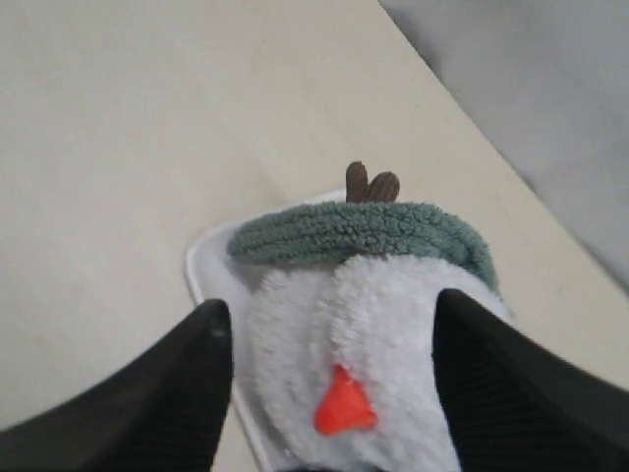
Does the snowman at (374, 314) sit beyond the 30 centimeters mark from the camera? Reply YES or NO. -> NO
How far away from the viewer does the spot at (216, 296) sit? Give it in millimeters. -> 366 millimeters
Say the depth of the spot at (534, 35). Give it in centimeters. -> 41.9 centimeters
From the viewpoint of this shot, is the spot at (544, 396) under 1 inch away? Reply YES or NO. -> NO
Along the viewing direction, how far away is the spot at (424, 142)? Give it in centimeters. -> 48.7 centimeters
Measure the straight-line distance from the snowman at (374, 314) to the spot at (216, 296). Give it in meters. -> 0.175 meters
